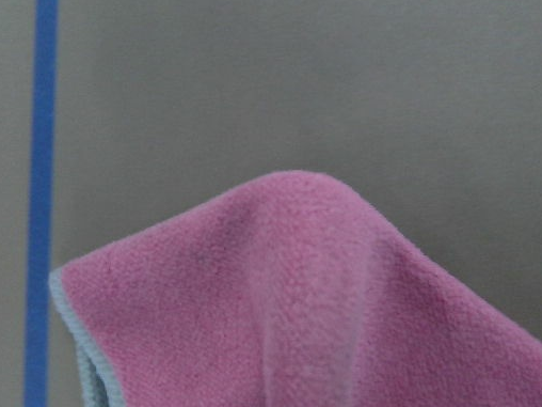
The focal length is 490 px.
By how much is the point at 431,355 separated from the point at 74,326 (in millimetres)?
124

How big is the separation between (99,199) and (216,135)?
51mm

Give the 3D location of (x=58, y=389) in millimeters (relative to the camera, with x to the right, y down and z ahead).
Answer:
(-79, 69, 183)

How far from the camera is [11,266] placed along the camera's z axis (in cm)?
19.1

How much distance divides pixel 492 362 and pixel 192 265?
0.102 metres

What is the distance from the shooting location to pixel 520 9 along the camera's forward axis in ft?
0.543

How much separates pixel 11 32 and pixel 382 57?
0.148 m

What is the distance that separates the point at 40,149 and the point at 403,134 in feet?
0.453

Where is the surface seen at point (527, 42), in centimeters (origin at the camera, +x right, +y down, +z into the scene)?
(8.5, -5.3, 16.4)

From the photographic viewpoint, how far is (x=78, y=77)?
0.193 metres

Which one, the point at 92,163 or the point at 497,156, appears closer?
the point at 497,156

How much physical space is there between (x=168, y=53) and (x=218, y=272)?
85 mm

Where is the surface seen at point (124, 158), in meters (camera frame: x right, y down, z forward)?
(-0.055, -0.017, 0.186)

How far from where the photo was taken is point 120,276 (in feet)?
0.564

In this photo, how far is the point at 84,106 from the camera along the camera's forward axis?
0.628 ft

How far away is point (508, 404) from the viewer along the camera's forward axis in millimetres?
151

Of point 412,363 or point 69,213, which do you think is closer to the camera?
point 412,363

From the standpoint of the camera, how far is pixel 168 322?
17.4 cm

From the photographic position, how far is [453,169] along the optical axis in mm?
165

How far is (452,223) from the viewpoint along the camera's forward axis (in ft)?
0.534
